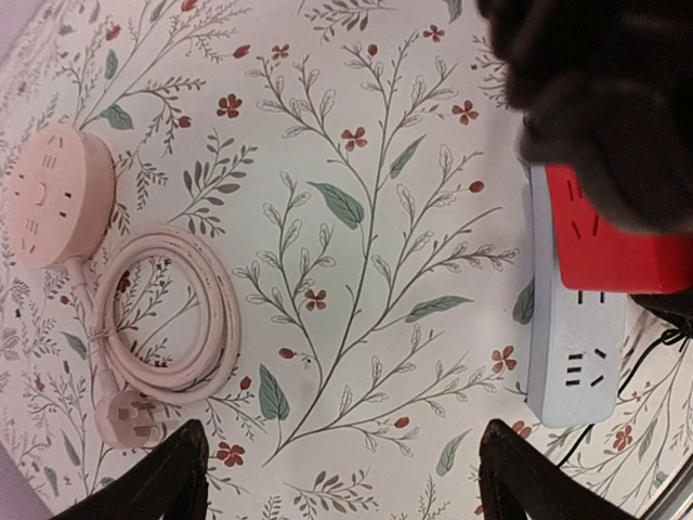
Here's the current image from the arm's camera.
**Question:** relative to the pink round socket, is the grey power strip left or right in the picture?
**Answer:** right

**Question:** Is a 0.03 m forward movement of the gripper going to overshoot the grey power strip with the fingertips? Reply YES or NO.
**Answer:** NO

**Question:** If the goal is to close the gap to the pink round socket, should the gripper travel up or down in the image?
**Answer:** up

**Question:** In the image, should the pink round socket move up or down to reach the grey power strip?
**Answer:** down

